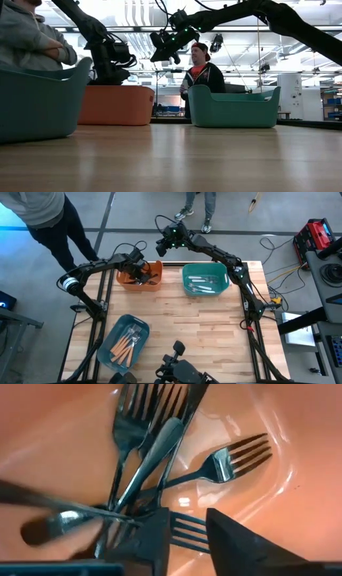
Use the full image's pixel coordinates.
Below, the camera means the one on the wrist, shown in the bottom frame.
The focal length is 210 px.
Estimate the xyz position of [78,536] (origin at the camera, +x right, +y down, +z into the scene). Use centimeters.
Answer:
(-7.0, 4.3, 15.9)

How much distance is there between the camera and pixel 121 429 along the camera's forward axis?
0.504 ft

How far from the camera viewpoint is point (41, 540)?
0.506 ft

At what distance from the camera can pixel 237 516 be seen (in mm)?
180

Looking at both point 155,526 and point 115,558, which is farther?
point 155,526

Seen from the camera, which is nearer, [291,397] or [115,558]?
[115,558]

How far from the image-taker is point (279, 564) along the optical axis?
0.05m

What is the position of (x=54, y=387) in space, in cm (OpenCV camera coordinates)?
(-6.9, -5.5, 12.4)

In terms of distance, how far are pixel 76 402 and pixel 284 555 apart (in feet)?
0.49

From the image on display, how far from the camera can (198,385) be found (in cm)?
16.3

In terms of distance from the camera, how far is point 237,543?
69mm

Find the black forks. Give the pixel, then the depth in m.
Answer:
(154, 458), 0.158 m

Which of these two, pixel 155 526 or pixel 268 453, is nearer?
pixel 155 526

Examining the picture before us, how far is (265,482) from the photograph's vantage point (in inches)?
7.14

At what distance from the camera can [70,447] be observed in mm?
152

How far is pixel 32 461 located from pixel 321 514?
0.706ft

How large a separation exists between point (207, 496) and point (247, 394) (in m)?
0.09

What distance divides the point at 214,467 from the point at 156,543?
10.5cm
